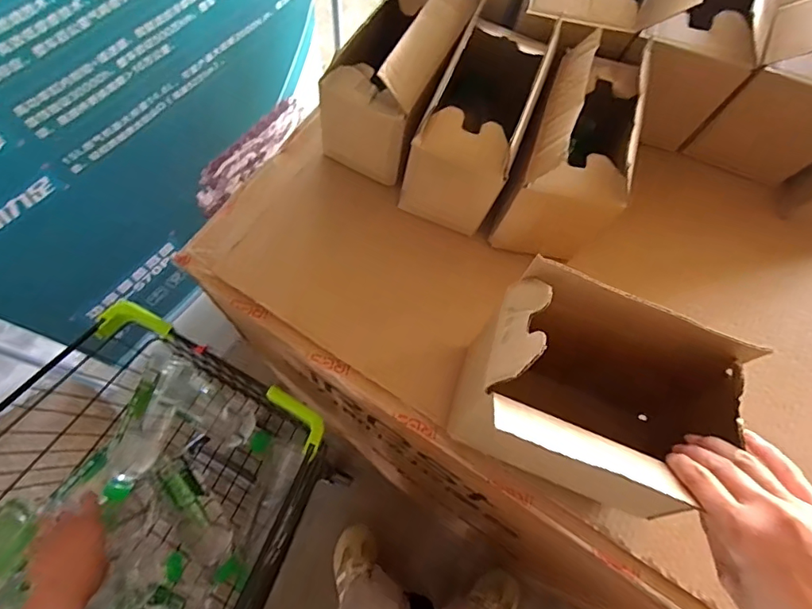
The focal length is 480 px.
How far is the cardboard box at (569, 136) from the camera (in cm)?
53.4
